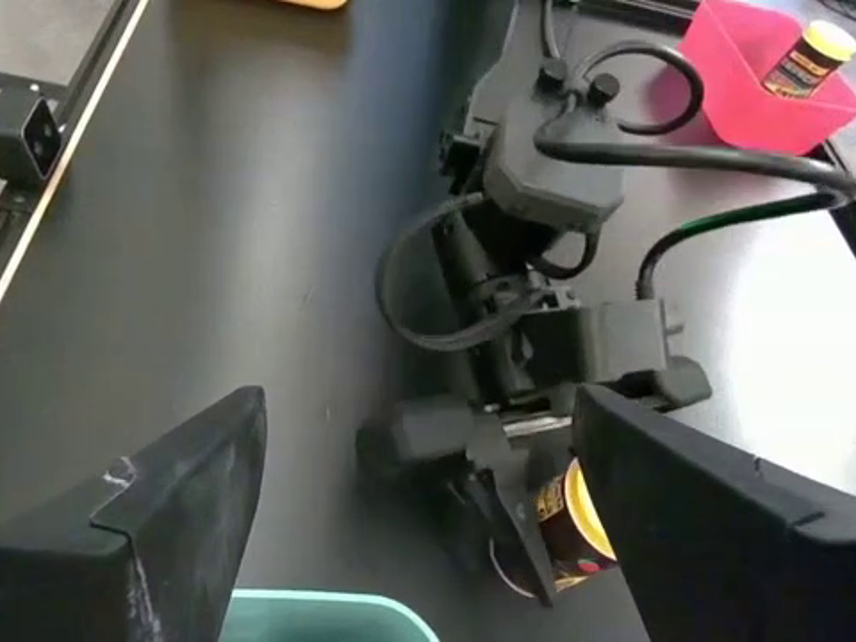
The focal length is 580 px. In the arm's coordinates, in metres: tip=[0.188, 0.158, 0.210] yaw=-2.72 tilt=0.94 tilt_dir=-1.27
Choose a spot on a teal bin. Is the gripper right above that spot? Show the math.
Teal bin: pixel (271, 616)
Going straight down, the gripper lands at: (328, 588)
Offset right in the image ≈ -0.027 m
Offset up in the image ≈ -0.020 m
Image right, in the arm's axes = (cos(yaw), sin(yaw)) = (cos(-2.72), sin(-2.72)) = (-0.912, -0.409)
Image up, in the arm's axes = (-sin(yaw), cos(yaw)) = (0.409, -0.912)
Move = offset right × image right + offset up × image up = -0.027 × (-0.912, -0.409) + (-0.020) × (0.409, -0.912) = (0.016, 0.029) m
Target = tip + move = (0.188, 0.158) + (0.016, 0.029) = (0.204, 0.187) m
Distance to move = √(0.016² + 0.029²) = 0.033 m
Lined up (within 0.02 m)? 0.033 ≥ 0.02, so no
